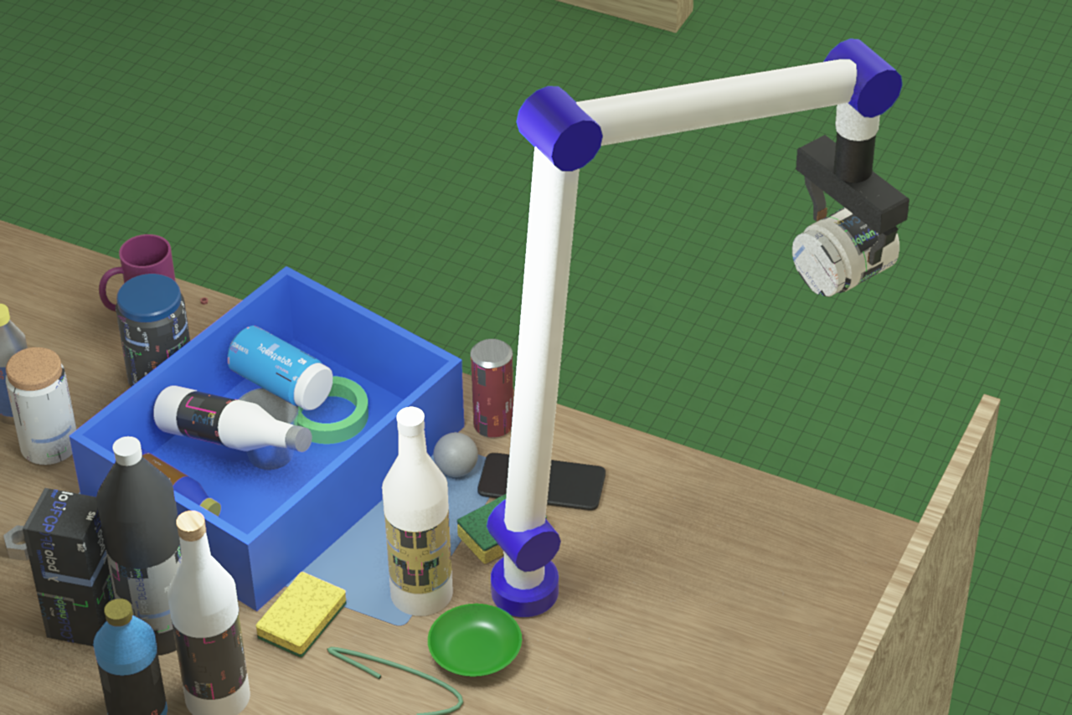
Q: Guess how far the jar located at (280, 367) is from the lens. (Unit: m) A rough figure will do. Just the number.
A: 3.1
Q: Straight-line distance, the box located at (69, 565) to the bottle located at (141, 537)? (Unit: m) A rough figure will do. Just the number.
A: 0.1
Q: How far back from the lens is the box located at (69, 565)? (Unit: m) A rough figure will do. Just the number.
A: 2.8
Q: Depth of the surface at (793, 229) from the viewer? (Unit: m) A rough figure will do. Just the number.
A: 4.7
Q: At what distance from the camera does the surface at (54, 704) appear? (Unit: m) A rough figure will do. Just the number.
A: 2.9
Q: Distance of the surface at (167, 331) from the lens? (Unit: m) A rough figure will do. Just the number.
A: 3.2
